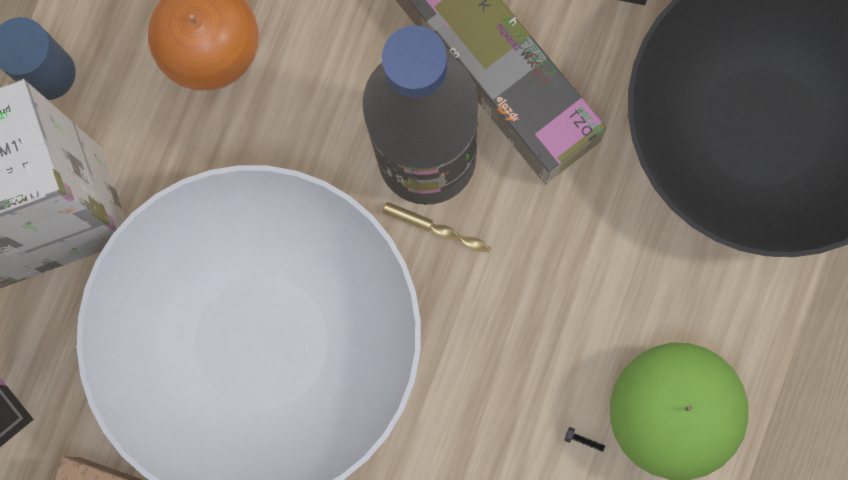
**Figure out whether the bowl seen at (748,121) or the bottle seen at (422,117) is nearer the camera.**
the bottle

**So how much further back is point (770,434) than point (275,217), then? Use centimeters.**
Around 73cm, I think.

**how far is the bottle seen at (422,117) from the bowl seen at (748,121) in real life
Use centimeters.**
Roughly 26cm.

